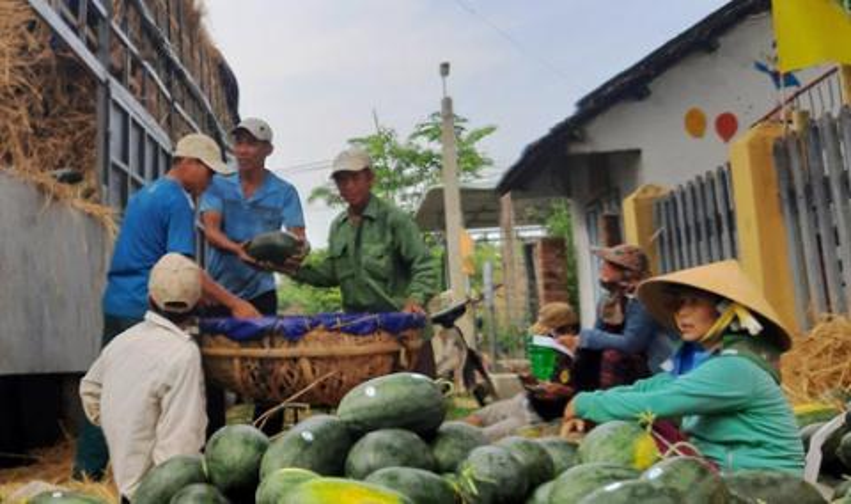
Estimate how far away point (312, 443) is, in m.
2.121
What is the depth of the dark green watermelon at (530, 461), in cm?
202.0
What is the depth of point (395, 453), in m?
2.051
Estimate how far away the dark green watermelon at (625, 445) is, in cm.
206.1
